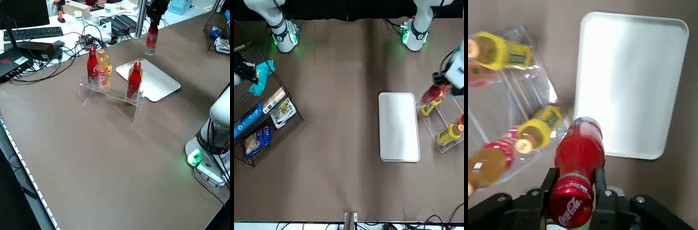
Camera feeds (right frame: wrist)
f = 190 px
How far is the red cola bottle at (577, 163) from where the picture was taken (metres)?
0.148 metres

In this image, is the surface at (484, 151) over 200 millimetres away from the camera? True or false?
true

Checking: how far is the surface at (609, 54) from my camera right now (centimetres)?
48.8 centimetres

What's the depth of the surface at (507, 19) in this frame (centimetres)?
48.8 centimetres

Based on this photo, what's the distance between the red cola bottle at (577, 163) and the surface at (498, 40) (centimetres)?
29.9 centimetres

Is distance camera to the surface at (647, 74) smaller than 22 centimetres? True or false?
false

